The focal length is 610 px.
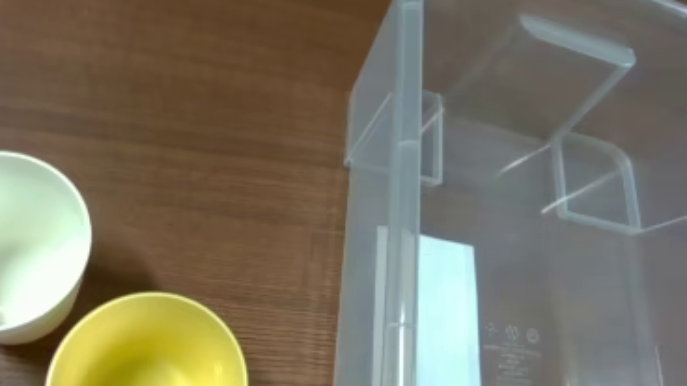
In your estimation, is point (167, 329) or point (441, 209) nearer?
point (167, 329)

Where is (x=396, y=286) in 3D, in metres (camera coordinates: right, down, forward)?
(0.021, 0.038, 0.246)

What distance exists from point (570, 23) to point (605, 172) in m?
0.146

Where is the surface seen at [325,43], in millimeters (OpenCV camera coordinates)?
(-13, -110, 449)

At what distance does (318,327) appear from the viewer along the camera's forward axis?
14.00 inches

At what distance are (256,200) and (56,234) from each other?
4.79 inches

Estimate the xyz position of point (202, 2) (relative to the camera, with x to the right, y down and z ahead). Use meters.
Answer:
(-0.100, -0.134, 0.427)

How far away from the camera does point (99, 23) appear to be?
39.3 centimetres

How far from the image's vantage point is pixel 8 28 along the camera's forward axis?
36.9 cm

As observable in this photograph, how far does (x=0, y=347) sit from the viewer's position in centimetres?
29.5

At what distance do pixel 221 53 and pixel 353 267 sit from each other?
0.176 meters

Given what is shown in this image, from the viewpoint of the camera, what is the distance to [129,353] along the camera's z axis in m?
0.290

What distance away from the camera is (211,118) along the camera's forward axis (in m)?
0.391

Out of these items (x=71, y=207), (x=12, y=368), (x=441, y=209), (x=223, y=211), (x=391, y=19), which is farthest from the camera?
(x=441, y=209)

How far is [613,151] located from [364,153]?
236 mm

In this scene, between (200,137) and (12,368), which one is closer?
(12,368)

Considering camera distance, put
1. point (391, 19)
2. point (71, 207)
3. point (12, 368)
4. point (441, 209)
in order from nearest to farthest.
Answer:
1. point (71, 207)
2. point (12, 368)
3. point (391, 19)
4. point (441, 209)

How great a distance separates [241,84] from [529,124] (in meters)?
0.217

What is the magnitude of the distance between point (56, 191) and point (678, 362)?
1.299ft

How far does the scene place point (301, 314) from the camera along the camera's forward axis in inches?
13.99

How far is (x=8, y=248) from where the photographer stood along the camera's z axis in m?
0.303

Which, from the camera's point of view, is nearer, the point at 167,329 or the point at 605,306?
the point at 167,329

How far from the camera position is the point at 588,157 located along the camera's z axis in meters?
0.481
